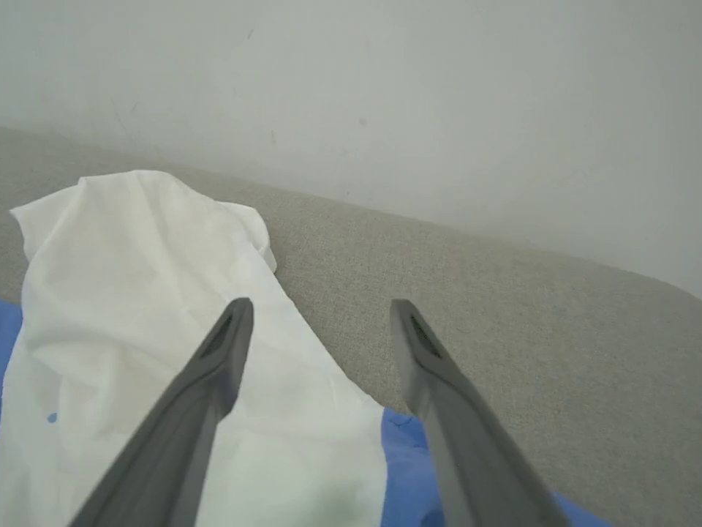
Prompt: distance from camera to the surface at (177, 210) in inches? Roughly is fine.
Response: approx. 10 in

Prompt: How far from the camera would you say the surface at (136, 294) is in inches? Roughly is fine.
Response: approx. 8 in

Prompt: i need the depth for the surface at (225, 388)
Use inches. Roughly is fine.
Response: approx. 3 in

